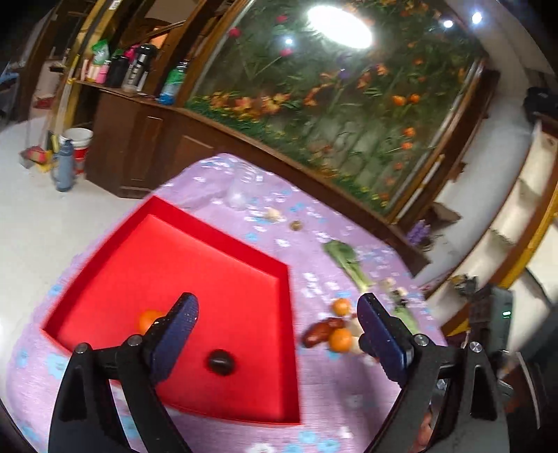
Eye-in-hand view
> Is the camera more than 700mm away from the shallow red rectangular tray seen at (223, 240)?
No.
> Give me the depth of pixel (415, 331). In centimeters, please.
43.1cm.
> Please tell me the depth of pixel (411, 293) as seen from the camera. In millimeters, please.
623mm.
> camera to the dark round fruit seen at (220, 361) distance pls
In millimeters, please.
166mm.
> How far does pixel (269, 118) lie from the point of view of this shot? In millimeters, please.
1247mm.
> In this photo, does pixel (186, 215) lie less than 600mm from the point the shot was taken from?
Yes.
